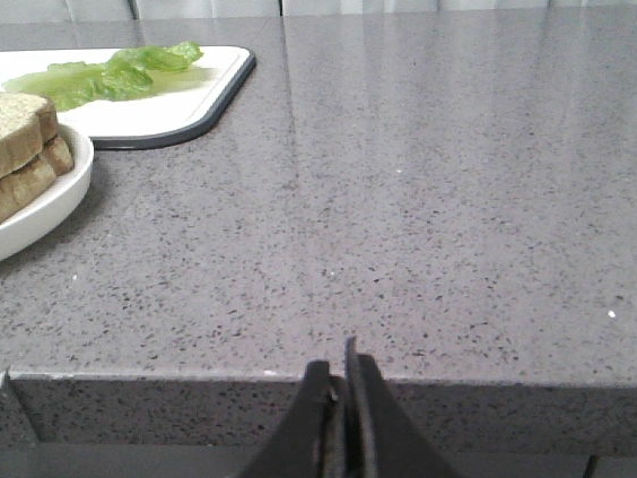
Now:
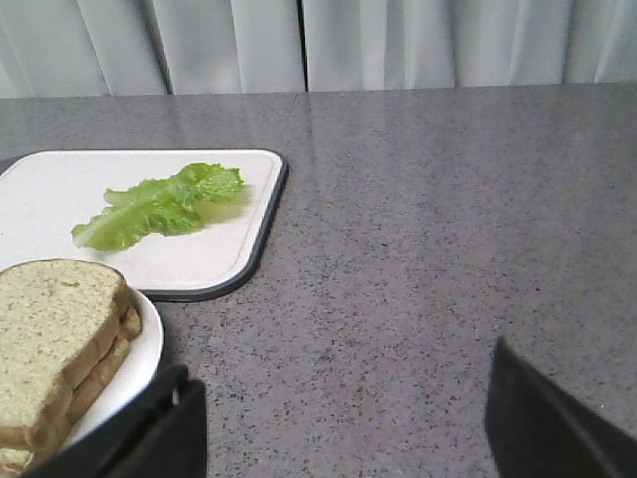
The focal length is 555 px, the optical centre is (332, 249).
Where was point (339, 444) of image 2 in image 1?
[299, 250]
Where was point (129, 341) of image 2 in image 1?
[56, 173]
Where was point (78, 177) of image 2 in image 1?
[23, 67]
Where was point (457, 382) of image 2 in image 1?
[441, 201]
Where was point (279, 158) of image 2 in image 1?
[247, 51]
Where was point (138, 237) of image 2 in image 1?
[81, 102]
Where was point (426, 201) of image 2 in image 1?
[406, 80]
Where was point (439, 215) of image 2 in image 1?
[421, 88]
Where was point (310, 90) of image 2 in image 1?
[284, 15]
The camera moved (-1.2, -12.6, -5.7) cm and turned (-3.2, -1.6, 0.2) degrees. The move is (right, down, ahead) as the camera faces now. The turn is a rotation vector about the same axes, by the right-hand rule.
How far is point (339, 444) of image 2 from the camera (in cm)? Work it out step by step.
Same point in image 1: (299, 250)
Lens distortion: small
With the camera's turn undone = (299, 250) rotated by (3.2, 1.6, -0.2) degrees = (314, 219)
Parallax in y = 219 - 444 = -225 px
Pixels from centre = 219 - 249 = -30 px
Depth = (focal length · move down - pixels from centre · move ahead) / parallax = (555 · (-12.6) - (-30) · (-5.7)) / (-225) = (-6993 - 171) / (-225) = -7164 / (-225) = 31.8 cm
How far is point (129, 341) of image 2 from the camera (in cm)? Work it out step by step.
Same point in image 1: (56, 173)
Lens distortion: small
With the camera's turn undone = (56, 173) rotated by (3.2, 1.6, -0.2) degrees = (72, 143)
Parallax in y = 143 - 341 = -198 px
Pixels from centre = 143 - 249 = -106 px
Depth = (focal length · move down - pixels from centre · move ahead) / parallax = (555 · (-12.6) - (-106) · (-5.7)) / (-198) = (-6993 - 604.2) / (-198) = -7597.2 / (-198) = 38.4 cm
